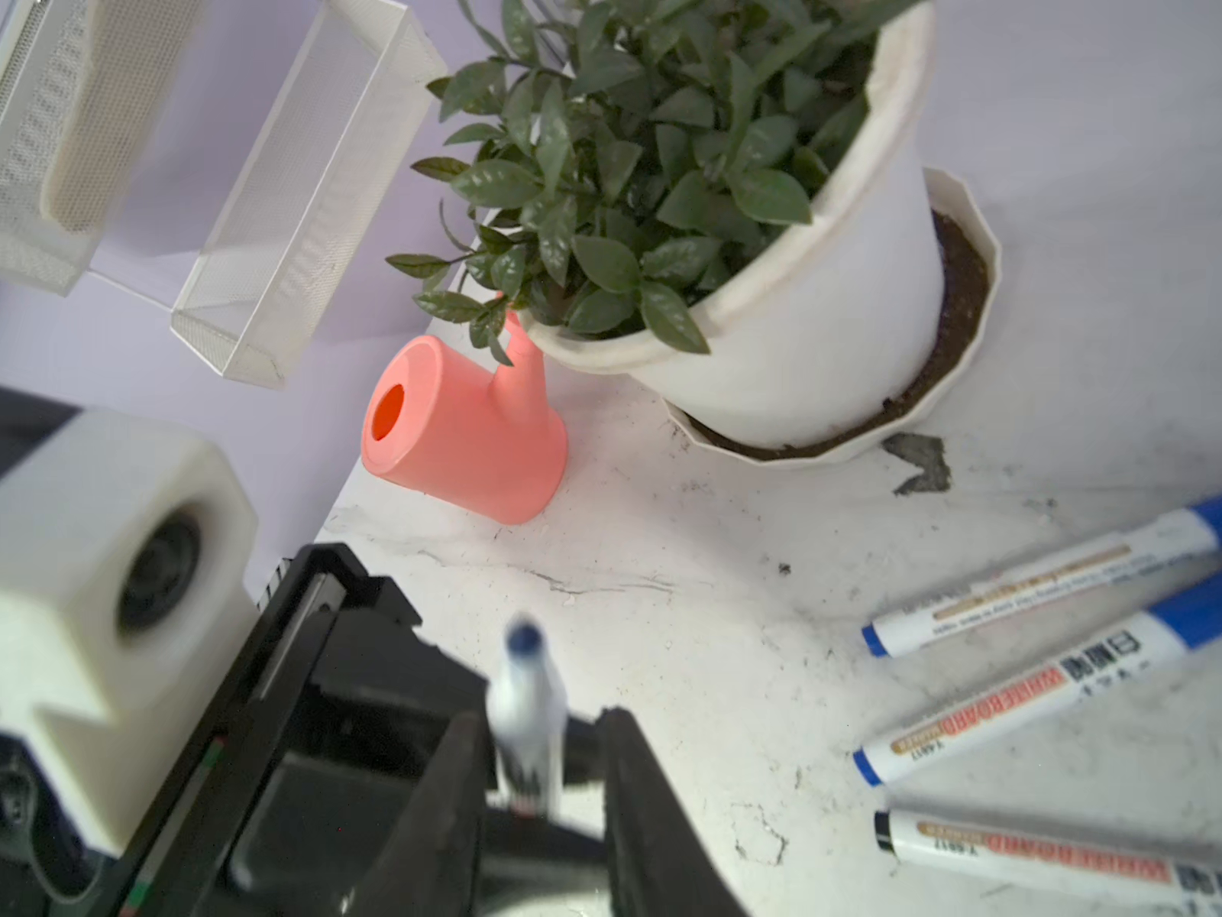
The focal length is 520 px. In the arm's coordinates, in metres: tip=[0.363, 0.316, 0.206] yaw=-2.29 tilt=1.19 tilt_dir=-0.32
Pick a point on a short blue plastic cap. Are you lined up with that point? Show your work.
Short blue plastic cap: at (523, 641)
Spot straight below the gripper: (533, 738)
Offset right in the picture ≈ 0.018 m
Offset up in the picture ≈ 0.010 m
Picture right, in the arm's axes = (cos(yaw), sin(yaw)) = (cos(-2.29), sin(-2.29)) = (-0.659, -0.752)
Picture up, in the arm's axes = (-sin(yaw), cos(yaw)) = (0.752, -0.659)
Move = offset right * picture right + offset up * picture up = 0.018 * (-0.659, -0.752) + 0.010 * (0.752, -0.659) = (-0.004, -0.020) m
Target = tip + move = (0.363, 0.316) + (-0.004, -0.020) = (0.359, 0.296) m
Length of the move = sqrt((-0.004)^2 + (-0.020)^2) = 0.02040 m
Lined up (within 0.02 m)? 0.02040 >= 0.02, so no
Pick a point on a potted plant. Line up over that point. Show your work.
Potted plant: at (691, 186)
Spot straight below the gripper: (533, 738)
Offset right in the picture ≈ 0.046 m
Offset up in the picture ≈ 0.129 m
Picture right, in the arm's axes = (cos(yaw), sin(yaw)) = (cos(-2.29), sin(-2.29)) = (-0.659, -0.752)
Picture up, in the arm's axes = (-sin(yaw), cos(yaw)) = (0.752, -0.659)
Move = offset right * picture right + offset up * picture up = 0.046 * (-0.659, -0.752) + 0.129 * (0.752, -0.659) = (0.067, -0.120) m
Target = tip + move = (0.363, 0.316) + (0.067, -0.120) = (0.430, 0.196) m
Length of the move = sqrt(0.067^2 + (-0.120)^2) = 0.137 m
Lined up before the move (within 0.02 m)? 0.137 >= 0.02, so no
